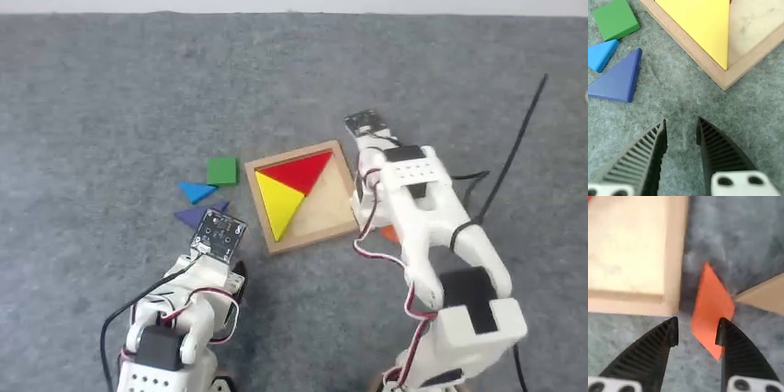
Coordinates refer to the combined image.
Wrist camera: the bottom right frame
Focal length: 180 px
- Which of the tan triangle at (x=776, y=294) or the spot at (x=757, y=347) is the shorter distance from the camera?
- The tan triangle at (x=776, y=294)
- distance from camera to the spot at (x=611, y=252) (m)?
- About 0.110m
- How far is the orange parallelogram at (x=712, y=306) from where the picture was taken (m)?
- About 0.119m
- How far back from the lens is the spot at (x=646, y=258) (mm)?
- About 110mm
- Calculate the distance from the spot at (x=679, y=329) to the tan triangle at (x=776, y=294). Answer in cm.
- About 6.9cm
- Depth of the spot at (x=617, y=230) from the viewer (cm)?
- About 10.3cm
